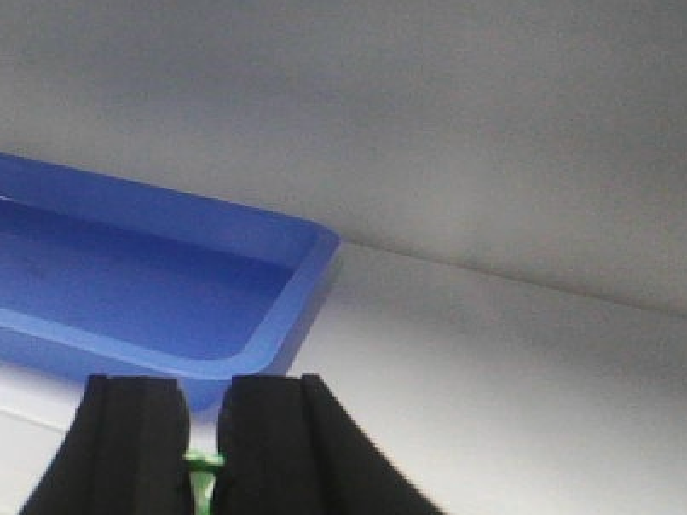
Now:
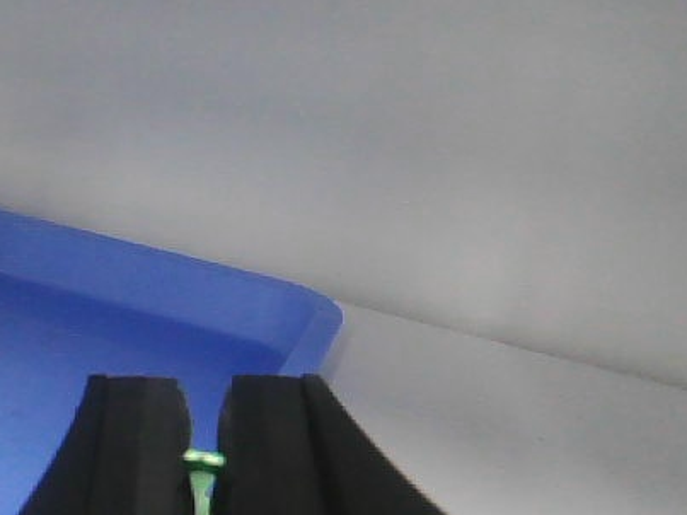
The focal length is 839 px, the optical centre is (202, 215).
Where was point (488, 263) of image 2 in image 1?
[452, 206]
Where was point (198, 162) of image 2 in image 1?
[218, 129]
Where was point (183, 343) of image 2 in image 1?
[216, 263]
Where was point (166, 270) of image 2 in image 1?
[200, 210]
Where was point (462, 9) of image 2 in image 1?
[430, 4]
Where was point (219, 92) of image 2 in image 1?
[235, 72]
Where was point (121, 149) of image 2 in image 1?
[154, 119]
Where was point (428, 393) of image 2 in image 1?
[405, 298]
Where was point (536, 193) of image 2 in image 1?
[489, 149]
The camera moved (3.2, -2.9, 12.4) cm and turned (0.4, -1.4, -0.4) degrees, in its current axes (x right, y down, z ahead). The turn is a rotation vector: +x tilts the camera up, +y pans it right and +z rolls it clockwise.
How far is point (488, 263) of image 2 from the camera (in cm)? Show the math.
In image 1: (452, 206)
Lens distortion: small
Without the rotation = (452, 206) rotated by (-0.4, 1.4, 0.4) degrees = (475, 214)
Parallax in y = 214 − 263 = -49 px
Pixels from centre = 214 − 215 = -1 px
Depth = (focal length × move down − pixels from centre × move ahead) / parallax = (839 × (-2.9) − (-1) × 12.4) / (-49) = (-2433.1 − (-12.4)) / (-49) = -2420.7 / (-49) = 49.4 cm
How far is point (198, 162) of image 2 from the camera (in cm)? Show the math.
In image 1: (218, 129)
Lens distortion: small
Without the rotation = (218, 129) rotated by (-0.4, 1.4, 0.4) degrees = (239, 135)
Parallax in x = 239 − 198 = 41 px
Pixels from centre = 239 − 202 = 37 px
Depth = (focal length × move right − pixels from centre × move ahead) / parallax = (839 × 3.2 − 37 × 12.4) / 41 = (2684.8 − 458.8) / 41 = 2226 / 41 = 54.3 cm
